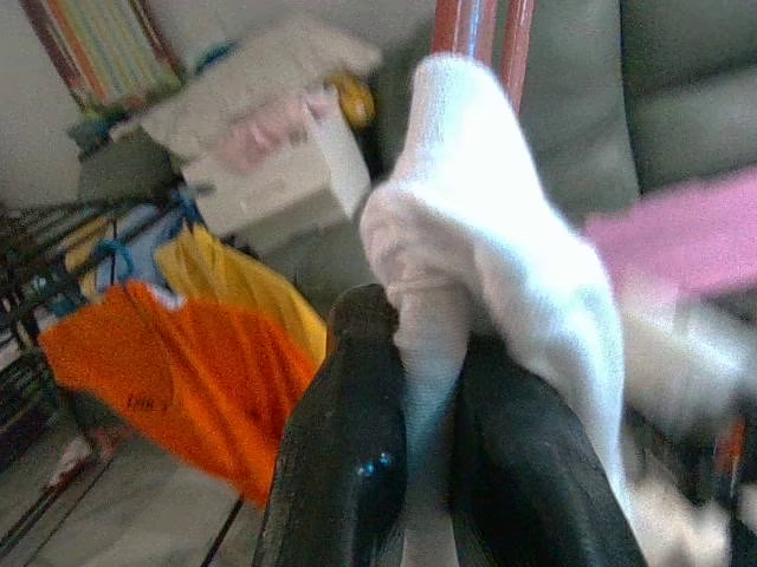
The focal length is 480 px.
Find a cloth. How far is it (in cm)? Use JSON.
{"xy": [461, 230], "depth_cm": 6.3}
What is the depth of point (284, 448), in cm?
6.0
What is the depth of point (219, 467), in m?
0.784
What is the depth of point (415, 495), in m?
0.069
